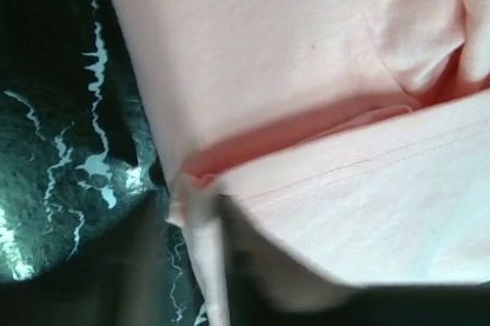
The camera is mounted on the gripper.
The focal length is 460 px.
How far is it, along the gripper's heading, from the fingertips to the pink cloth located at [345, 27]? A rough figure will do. 3 cm
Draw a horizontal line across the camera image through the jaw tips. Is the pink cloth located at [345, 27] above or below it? above
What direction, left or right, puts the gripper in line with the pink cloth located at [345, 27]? right
